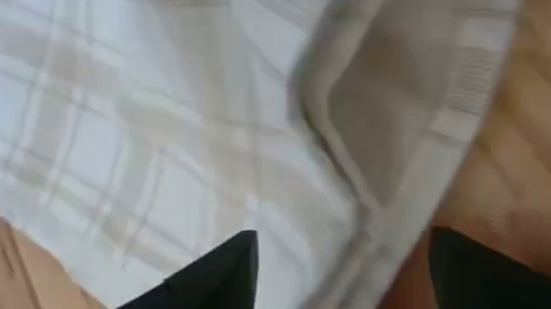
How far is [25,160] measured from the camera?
10.48 inches

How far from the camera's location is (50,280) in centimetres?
28.2

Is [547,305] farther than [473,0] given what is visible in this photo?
No

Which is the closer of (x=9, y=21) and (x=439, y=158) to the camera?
(x=439, y=158)

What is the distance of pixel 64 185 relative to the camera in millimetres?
252

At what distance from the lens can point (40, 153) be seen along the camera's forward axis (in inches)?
10.28

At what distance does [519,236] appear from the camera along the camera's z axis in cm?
12.7

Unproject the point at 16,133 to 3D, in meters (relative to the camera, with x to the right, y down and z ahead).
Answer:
(-0.159, -0.012, 0.269)

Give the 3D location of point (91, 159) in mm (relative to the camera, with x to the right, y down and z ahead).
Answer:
(-102, 3, 242)

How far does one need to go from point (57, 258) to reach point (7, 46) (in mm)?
135

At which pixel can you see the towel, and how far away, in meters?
[337,136], 0.154 meters

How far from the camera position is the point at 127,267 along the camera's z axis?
8.89 inches

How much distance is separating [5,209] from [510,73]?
292 millimetres

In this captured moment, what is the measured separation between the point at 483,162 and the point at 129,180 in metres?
0.17

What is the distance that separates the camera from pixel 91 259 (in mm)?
242

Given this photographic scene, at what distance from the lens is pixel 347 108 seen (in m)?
0.15

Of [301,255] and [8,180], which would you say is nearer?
[301,255]

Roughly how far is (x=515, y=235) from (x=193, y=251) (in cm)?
13.9
